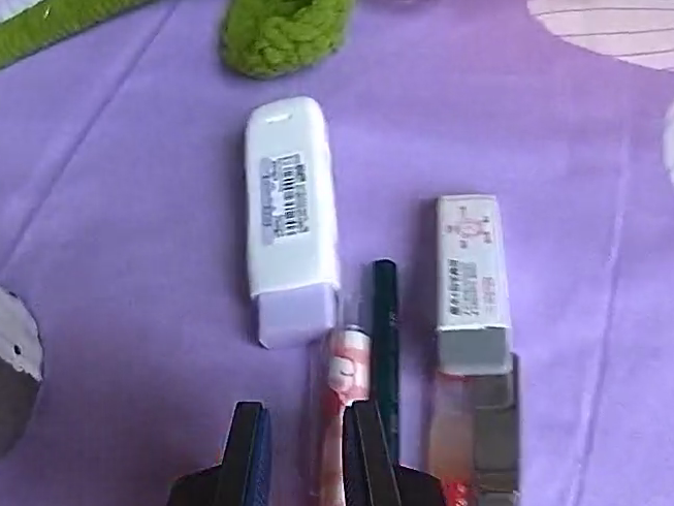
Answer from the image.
breadth of the white eraser @ column 289, row 153 - 1.0 inches
the white eraser @ column 289, row 153 range from camera - 7.3 inches
